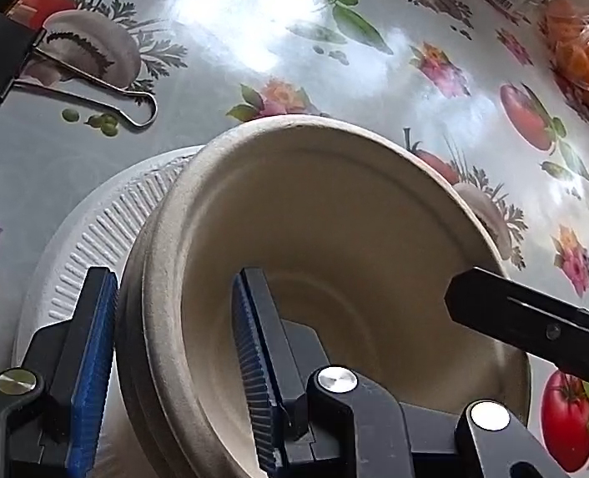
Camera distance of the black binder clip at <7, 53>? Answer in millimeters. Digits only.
197
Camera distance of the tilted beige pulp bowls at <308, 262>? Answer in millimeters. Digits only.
180
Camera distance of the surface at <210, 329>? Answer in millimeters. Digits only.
151
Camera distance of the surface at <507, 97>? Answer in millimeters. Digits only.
412
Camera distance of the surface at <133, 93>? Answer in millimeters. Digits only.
223
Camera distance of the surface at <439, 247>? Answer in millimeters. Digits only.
182
